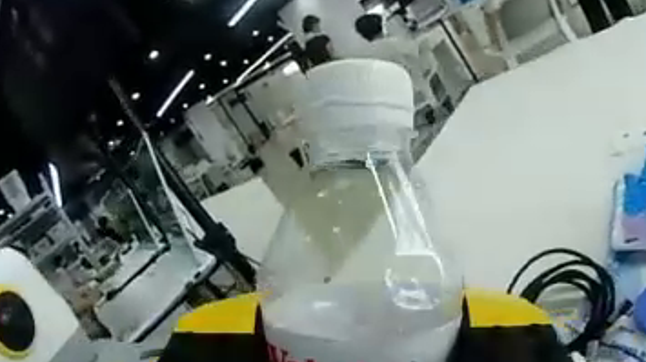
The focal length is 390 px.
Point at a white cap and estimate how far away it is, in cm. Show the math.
Position in the image: (355, 100)
Endpoints: (301, 106), (412, 106)
Size in the image = 412 - 301 = 111 px
Actual size: about 3.0 cm
Depth = focal length * actual size / size in the image = 390 * 3.0 / 111 = 10.5 cm
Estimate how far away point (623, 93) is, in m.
0.55
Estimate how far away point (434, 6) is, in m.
3.71
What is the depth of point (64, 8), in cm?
47.8
